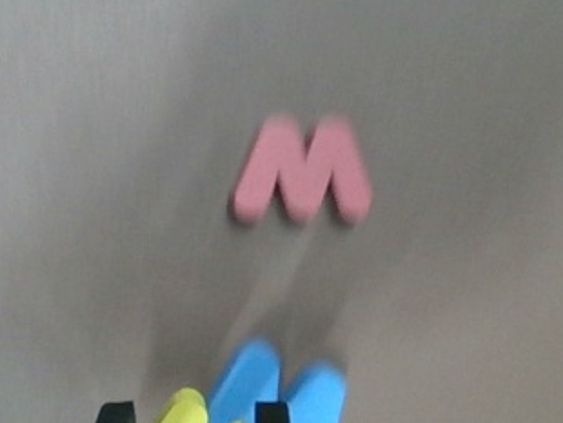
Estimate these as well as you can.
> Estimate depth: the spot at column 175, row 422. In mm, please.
About 153 mm
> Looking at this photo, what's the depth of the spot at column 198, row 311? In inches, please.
About 7.3 in
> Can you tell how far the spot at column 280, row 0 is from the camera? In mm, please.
About 180 mm
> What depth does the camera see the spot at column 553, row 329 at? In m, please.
About 0.213 m
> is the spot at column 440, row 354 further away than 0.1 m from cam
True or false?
True
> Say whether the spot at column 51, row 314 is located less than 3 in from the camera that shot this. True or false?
False
